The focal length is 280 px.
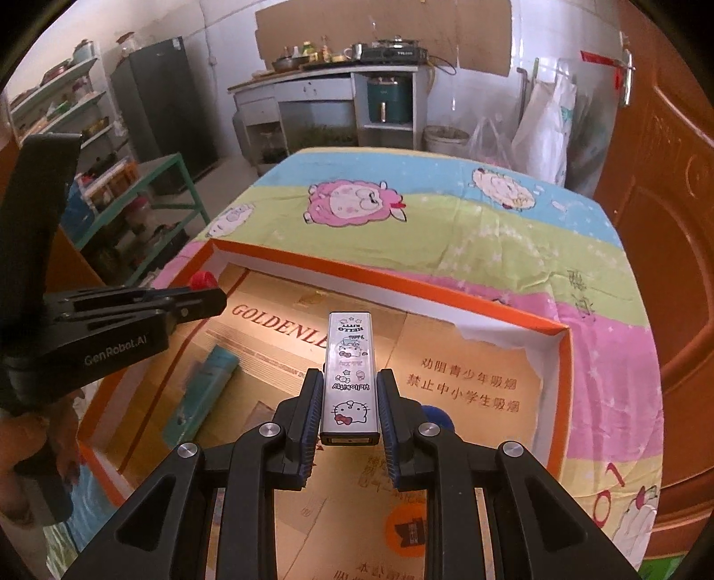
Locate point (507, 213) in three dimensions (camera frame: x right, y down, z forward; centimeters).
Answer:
(17.7, -10.5, 26.6)

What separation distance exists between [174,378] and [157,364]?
28 mm

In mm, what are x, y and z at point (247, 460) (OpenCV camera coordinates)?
(-29, 43, 64)

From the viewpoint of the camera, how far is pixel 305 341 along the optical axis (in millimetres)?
187

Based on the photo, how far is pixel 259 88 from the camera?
122.7 cm

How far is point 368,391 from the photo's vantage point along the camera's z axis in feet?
0.395

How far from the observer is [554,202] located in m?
0.283

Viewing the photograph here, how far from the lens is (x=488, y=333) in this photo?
0.553ft

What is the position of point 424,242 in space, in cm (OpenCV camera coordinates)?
(6.7, -5.9, 24.4)

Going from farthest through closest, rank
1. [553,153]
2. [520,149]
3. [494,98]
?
[494,98], [520,149], [553,153]

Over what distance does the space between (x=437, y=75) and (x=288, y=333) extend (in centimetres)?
183.3

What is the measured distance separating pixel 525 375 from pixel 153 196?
9.574ft

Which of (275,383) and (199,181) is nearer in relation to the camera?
(275,383)

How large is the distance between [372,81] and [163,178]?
1.934 metres

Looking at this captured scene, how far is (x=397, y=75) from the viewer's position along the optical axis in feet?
3.491

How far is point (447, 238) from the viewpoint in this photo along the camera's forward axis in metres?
0.245

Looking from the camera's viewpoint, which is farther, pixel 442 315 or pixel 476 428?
pixel 442 315

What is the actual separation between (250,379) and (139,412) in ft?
0.367

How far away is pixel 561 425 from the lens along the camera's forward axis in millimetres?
107

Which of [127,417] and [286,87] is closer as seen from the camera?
[127,417]

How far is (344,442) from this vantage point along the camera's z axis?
11.0 cm

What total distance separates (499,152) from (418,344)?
109.8 cm

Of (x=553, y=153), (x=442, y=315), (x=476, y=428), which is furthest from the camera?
(x=553, y=153)
